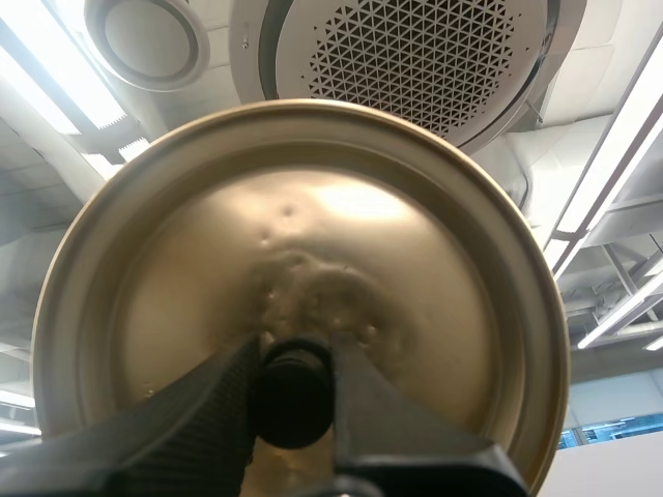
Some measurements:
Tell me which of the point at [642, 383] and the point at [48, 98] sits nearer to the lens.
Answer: the point at [48, 98]
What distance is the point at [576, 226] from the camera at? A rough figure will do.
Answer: 1.8 m
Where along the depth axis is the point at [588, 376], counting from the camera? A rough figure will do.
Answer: 3.9 m
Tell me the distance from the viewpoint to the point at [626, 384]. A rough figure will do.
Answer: 3.8 m
